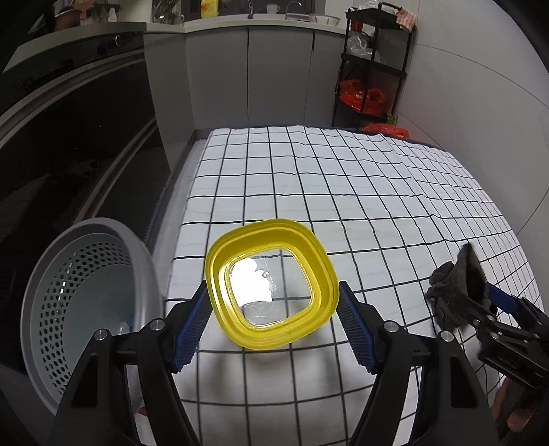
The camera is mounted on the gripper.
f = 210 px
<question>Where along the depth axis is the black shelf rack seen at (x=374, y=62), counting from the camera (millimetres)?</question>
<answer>614mm.</answer>
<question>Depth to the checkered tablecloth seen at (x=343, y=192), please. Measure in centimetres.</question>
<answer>28.6cm.</answer>
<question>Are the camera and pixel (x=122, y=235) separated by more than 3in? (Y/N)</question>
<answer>Y.</answer>
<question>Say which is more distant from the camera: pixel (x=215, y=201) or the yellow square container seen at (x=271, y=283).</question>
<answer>Pixel (x=215, y=201).</answer>
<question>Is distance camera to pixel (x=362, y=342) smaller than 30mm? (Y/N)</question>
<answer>N.</answer>
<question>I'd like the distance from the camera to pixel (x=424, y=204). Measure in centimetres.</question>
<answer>27.8cm.</answer>
